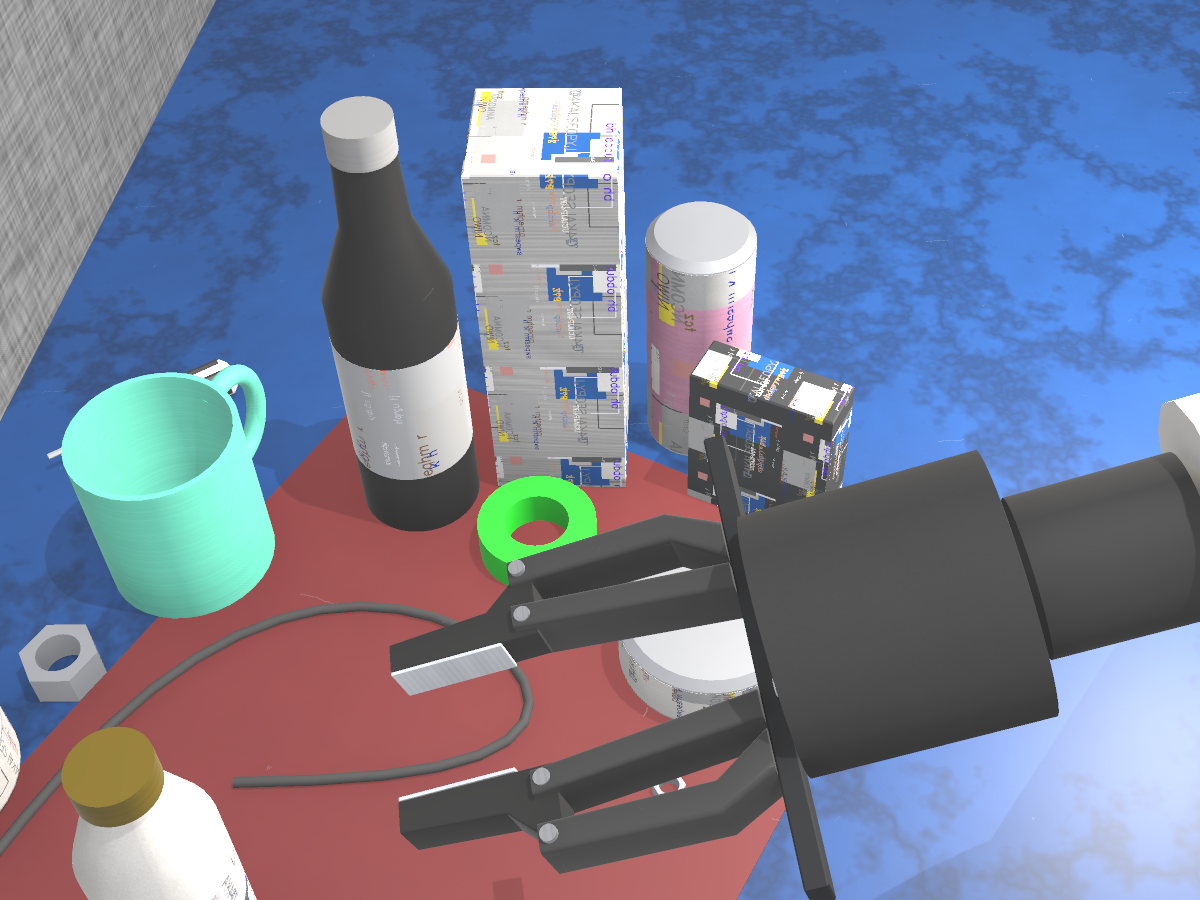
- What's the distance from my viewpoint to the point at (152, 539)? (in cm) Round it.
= 69
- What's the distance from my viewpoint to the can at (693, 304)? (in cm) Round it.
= 72
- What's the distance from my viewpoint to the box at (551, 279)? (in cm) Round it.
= 68
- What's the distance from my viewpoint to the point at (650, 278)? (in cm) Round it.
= 73
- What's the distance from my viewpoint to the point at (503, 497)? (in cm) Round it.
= 76
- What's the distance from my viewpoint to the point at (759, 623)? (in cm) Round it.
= 36
